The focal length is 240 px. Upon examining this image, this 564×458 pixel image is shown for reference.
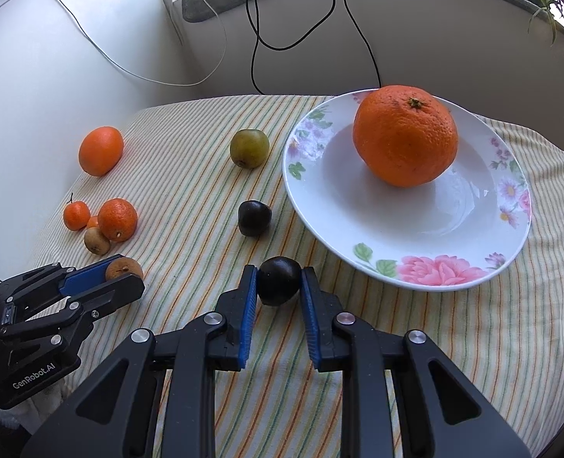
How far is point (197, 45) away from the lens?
0.389m

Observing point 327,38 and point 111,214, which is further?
point 327,38

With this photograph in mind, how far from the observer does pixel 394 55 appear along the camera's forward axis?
0.980ft

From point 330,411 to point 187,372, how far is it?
0.260 ft

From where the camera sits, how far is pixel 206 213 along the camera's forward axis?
17.9 cm

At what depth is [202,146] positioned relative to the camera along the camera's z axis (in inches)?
8.93

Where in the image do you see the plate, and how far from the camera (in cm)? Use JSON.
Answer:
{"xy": [467, 278], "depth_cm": 8.3}

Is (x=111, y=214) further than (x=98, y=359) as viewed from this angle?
Yes

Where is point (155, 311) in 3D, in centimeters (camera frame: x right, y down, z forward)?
(-8.5, 5.7, 13.8)

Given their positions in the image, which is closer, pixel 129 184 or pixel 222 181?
pixel 222 181

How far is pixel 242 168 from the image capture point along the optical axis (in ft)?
0.642

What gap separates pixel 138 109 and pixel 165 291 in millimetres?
414

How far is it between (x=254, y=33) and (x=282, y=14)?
0.072m

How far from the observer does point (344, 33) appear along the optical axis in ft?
0.972

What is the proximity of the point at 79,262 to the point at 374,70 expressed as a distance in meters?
0.528

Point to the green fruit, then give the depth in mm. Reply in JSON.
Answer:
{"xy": [249, 148], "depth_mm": 179}

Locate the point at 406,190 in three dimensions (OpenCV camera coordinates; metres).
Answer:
(0.086, -0.025, 0.147)

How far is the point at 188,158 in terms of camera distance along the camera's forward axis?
22.3 centimetres

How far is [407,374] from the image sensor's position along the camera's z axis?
0.058 m
